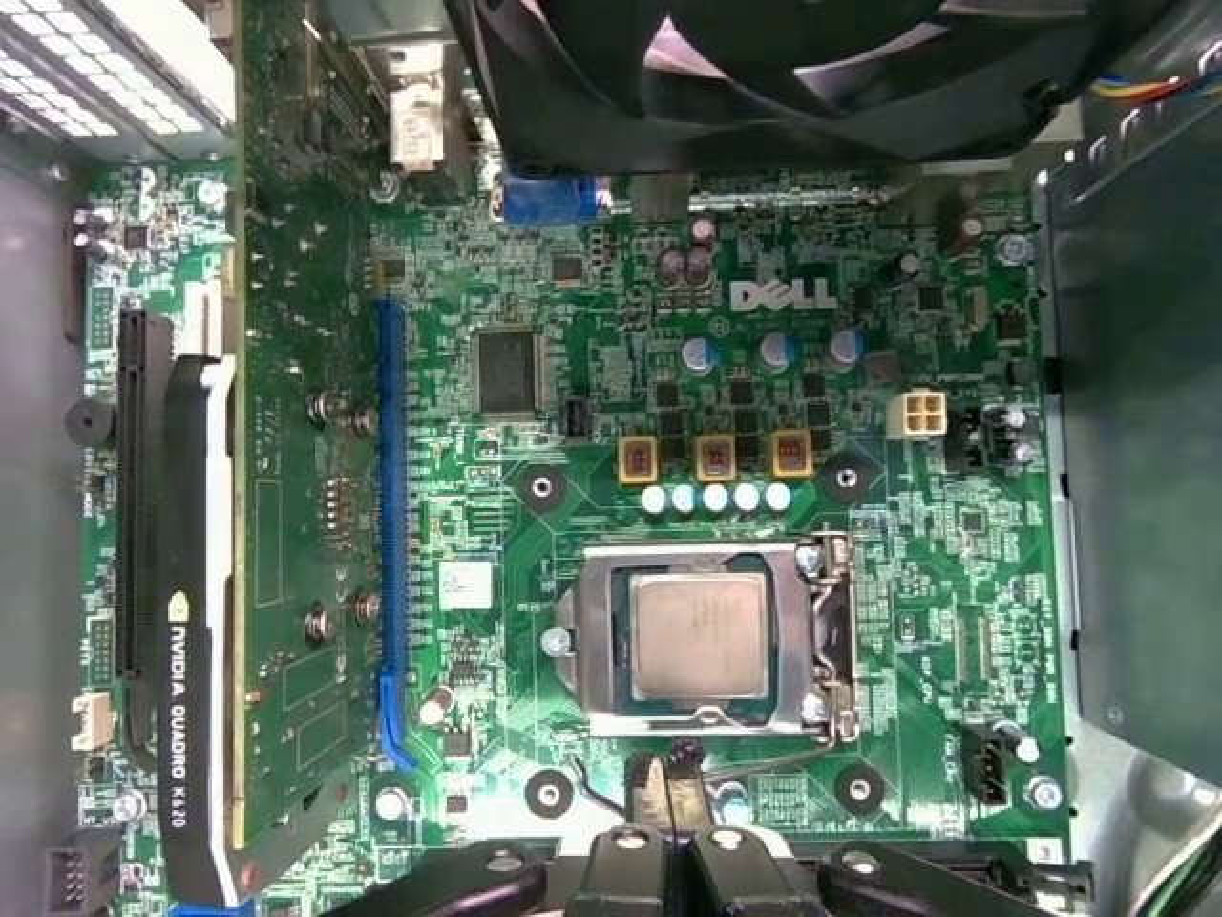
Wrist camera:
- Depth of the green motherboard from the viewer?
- 190 mm
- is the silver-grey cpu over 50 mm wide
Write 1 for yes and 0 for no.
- 0
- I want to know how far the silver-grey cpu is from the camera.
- 180 mm
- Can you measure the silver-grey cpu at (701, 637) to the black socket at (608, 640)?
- 22 mm
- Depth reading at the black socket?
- 183 mm
